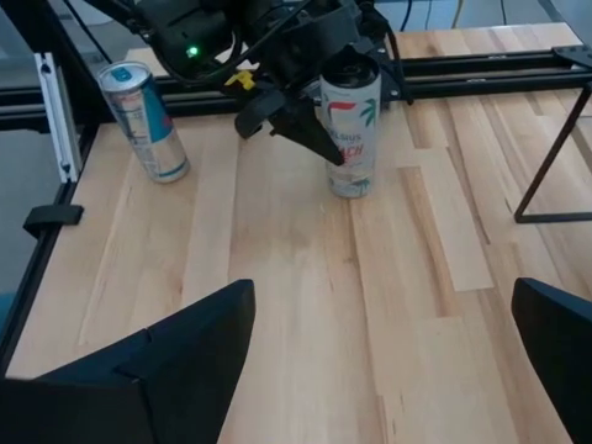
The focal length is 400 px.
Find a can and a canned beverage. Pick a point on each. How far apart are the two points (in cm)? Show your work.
Can: pixel (352, 73), depth ≈ 36.8 cm
Canned beverage: pixel (127, 85), depth ≈ 38.9 cm
Difference in the image plane ≈ 22.0 cm
Depth difference = 38.9 − 36.8 = 2.1 cm
Straight-line distance = √(difference in the image plane² + depth difference²) = √(22.0² + 2.1²) = 22.1 cm
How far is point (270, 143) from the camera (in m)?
0.530
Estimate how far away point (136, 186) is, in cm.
48.8
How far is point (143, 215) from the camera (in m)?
0.463
